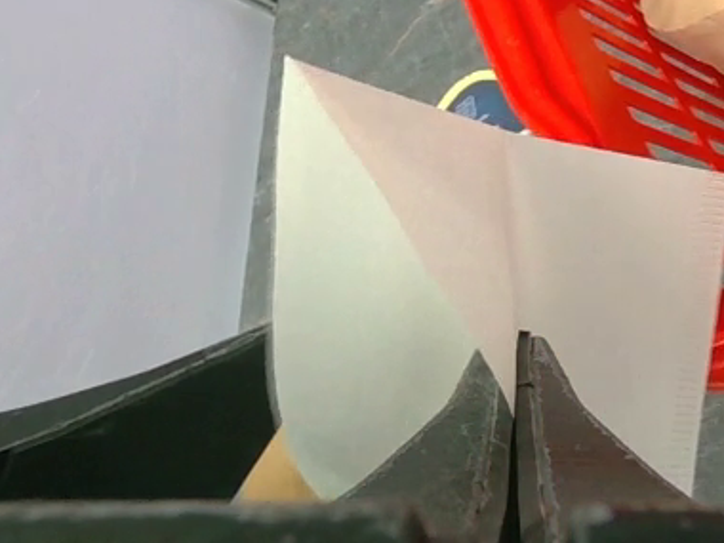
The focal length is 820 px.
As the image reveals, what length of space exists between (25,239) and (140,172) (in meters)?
0.123

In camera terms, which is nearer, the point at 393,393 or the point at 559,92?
the point at 393,393

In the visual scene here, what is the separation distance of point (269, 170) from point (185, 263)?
0.423ft

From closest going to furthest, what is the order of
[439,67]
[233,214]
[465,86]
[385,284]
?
[385,284], [465,86], [439,67], [233,214]

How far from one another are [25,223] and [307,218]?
697 mm

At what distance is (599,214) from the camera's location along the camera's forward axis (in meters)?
0.156

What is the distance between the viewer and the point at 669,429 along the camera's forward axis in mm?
161

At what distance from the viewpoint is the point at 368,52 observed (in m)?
0.745

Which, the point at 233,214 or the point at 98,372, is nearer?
the point at 98,372

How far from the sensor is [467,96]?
0.573 metres

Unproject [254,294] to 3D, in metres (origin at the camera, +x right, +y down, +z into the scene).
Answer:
(-0.099, 0.022, 0.834)

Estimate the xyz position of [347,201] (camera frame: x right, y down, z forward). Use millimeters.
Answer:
(-2, -12, 144)

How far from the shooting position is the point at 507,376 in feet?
0.390

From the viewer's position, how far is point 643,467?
0.273ft

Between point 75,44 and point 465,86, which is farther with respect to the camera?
point 75,44

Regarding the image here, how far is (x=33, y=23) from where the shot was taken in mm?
802

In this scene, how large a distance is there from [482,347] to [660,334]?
0.052 m

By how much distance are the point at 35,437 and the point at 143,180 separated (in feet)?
2.245

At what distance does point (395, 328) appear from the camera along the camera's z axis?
0.468 feet

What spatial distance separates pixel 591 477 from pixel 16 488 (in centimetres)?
15.4

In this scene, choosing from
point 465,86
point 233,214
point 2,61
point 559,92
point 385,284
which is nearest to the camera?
point 385,284

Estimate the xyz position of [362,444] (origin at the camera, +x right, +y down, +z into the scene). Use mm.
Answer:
(1, 30, 147)

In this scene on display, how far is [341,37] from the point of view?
782 mm
